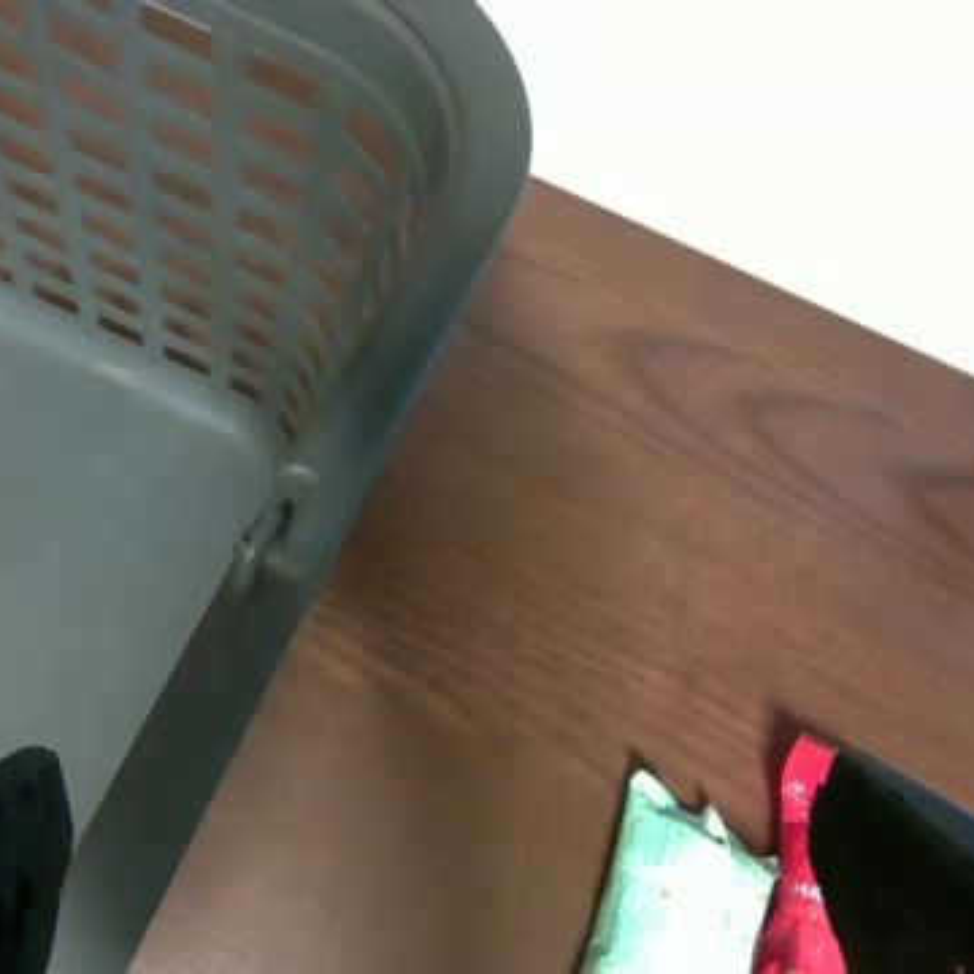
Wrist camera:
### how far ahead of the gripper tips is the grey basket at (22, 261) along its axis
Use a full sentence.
The forward distance from the fingertips along the gripper's axis to the grey basket is 0.365 meters.

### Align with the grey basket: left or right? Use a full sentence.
Relative to my fingers, the grey basket is on my left.

